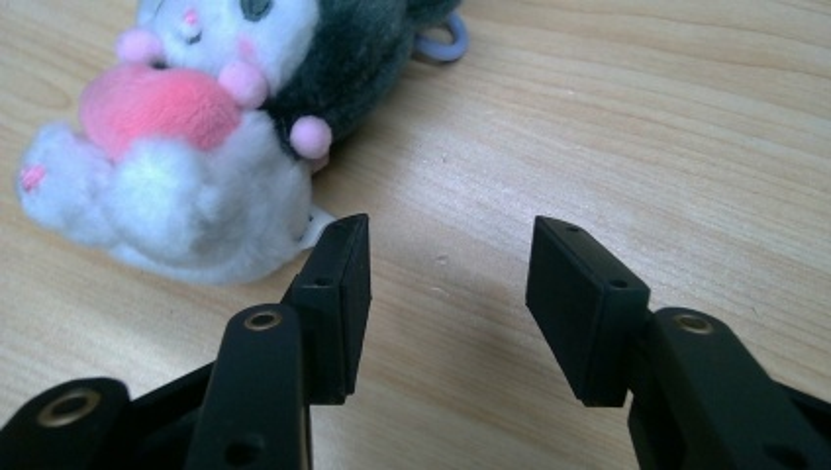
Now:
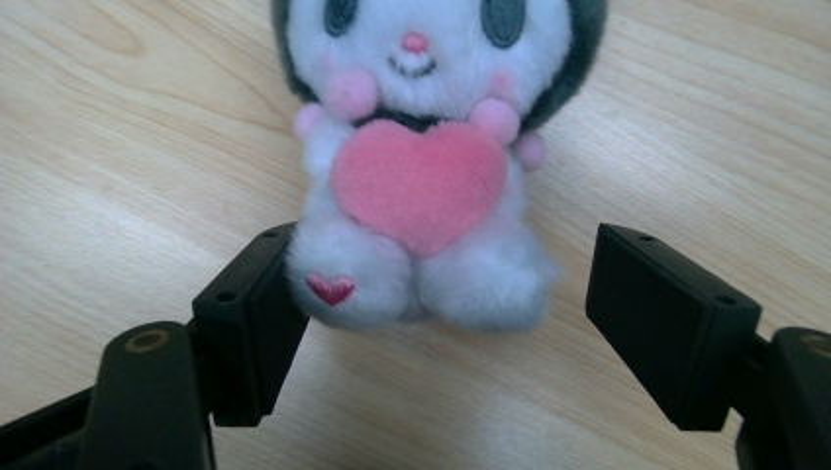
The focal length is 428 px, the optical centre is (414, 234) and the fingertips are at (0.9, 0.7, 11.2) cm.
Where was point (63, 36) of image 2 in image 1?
[5, 100]
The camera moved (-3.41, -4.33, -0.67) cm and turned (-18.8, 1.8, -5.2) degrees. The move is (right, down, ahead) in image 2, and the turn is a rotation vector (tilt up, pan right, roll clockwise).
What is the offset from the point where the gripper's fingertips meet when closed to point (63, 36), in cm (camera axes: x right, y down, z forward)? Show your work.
Same point in image 1: (5, 100)
Lens distortion: small
With the camera's turn undone = (5, 100) rotated by (18.8, -1.8, 5.2) degrees = (-86, -139)
Shift in y = -139 − 36 = -175 px
Pixels from centre = -139 − 234 = -373 px
Depth = (focal length × move down − pixels from centre × move ahead) ÷ shift = (428 × (-4.33) − (-373) × (-0.67)) ÷ (-175) = (-1853.24 − 249.91) ÷ (-175) = -2103.15 ÷ (-175) = 12.0 cm
Right of the camera = (x − centre x) × depth ÷ focal length = (63 − 414) × 12.0 ÷ 428 = -9.8 cm
Down from the camera = (y − centre y) × depth ÷ focal length = (36 − 234) × 12.0 ÷ 428 = -5.6 cm
Offset = (right, down, depth) − fingertips = (-9.8, -5.6, 12.0) − (0.9, 0.7, 11.2) = (-10.7, -6.3, 0.8) cm
Between the fingers? no
